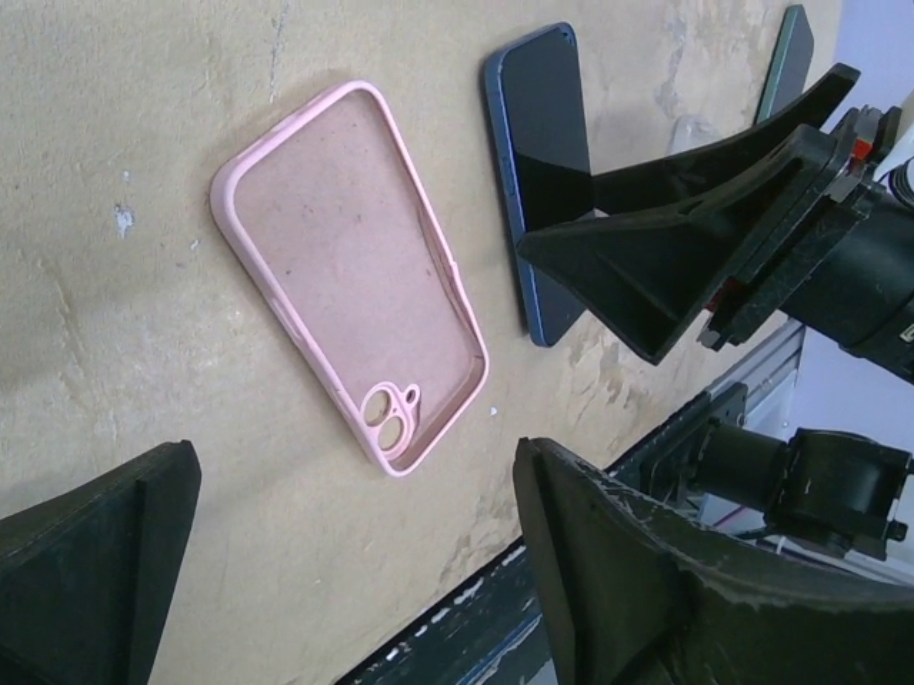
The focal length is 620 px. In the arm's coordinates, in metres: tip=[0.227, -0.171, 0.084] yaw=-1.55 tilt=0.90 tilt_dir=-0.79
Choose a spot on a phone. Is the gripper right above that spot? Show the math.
Phone: at (530, 72)
Spot straight below the gripper: (207, 378)
Error right in the picture ≈ 0.156 m
Error up in the picture ≈ 0.111 m
Picture right, in the arm's axes = (cos(yaw), sin(yaw)) = (cos(-1.55), sin(-1.55)) = (0.021, -1.000)
Picture up, in the arm's axes = (-sin(yaw), cos(yaw)) = (1.000, 0.021)
Move = error right × picture right + error up × picture up = 0.156 × (0.021, -1.000) + 0.111 × (1.000, 0.021) = (0.114, -0.154) m
New position = tip + move = (0.227, -0.171) + (0.114, -0.154) = (0.341, -0.325) m
Length of the move = √(0.114² + (-0.154)²) = 0.192 m
Lined up (within 0.02 m)? 0.192 ≥ 0.02, so no
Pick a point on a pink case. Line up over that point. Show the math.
Pink case: at (324, 217)
Spot straight below the gripper: (207, 378)
Error right in the picture ≈ 0.047 m
Error up in the picture ≈ 0.051 m
Picture right, in the arm's axes = (cos(yaw), sin(yaw)) = (cos(-1.55), sin(-1.55)) = (0.021, -1.000)
Picture up, in the arm's axes = (-sin(yaw), cos(yaw)) = (1.000, 0.021)
Move = error right × picture right + error up × picture up = 0.047 × (0.021, -1.000) + 0.051 × (1.000, 0.021) = (0.052, -0.046) m
New position = tip + move = (0.227, -0.171) + (0.052, -0.046) = (0.279, -0.217) m
Length of the move = √(0.052² + (-0.046)²) = 0.069 m
Lined up already (within 0.02 m)? 0.069 ≥ 0.02, so no
